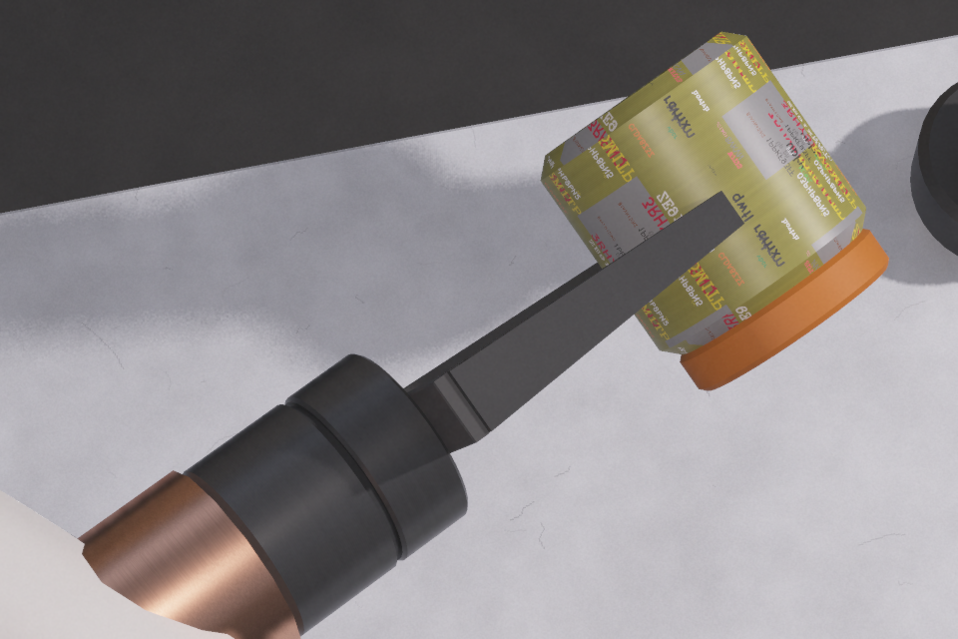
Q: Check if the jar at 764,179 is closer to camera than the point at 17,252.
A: Yep.
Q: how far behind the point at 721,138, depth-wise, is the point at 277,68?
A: 47.4in.
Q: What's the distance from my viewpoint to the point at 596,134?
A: 41.4in.
